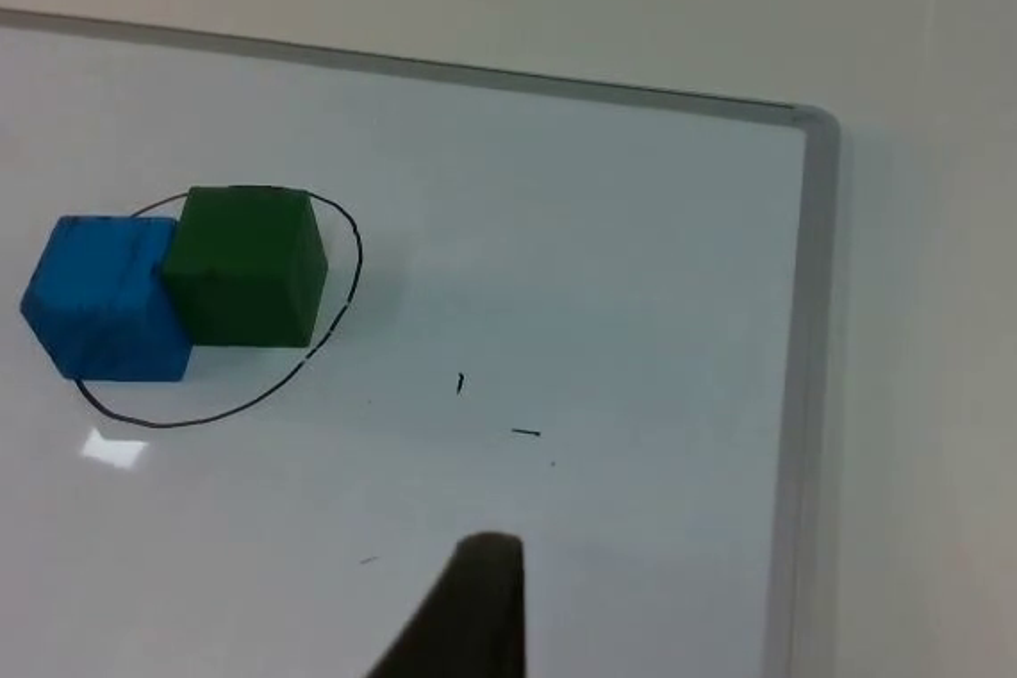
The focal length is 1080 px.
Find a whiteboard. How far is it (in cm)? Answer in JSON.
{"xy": [600, 250], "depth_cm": 50.7}
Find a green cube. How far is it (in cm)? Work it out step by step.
Position in the image: (243, 268)
Edges: (244, 188), (244, 345)
Span in pixels = 345 − 188 = 157 px
Physical span ≈ 6.6 cm
Distance = focal length × physical span ÷ span in pixels = 1080 × 6.6 ÷ 157 = 45.4 cm
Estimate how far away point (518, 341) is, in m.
0.472
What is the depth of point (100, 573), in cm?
40.2
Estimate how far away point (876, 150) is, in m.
0.555
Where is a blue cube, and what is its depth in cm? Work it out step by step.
Position in the image: (97, 311)
Edges: (106, 218), (106, 379)
Span in pixels = 379 − 218 = 161 px
Physical span ≈ 6.6 cm
Distance = focal length × physical span ÷ span in pixels = 1080 × 6.6 ÷ 161 = 44.3 cm
